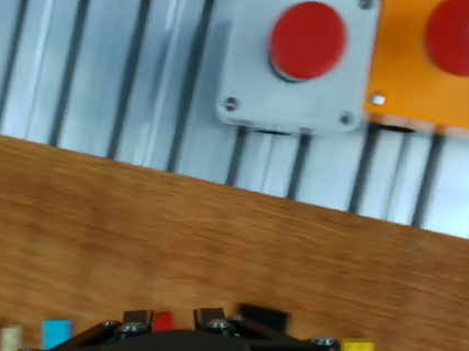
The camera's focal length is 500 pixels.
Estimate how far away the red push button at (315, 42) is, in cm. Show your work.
Actual size: about 3.3 cm
Endpoints: (272, 33), (345, 48)
Size in pixels = sqrt((345 - 272)^2 + (48 - 33)^2) = 75 px
Distance from the camera = focal length * actual size / size in pixels = 500 * 3.3 / 75 = 22.0 cm
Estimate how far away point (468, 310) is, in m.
0.32
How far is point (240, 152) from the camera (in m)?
0.33
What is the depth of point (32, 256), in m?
0.33
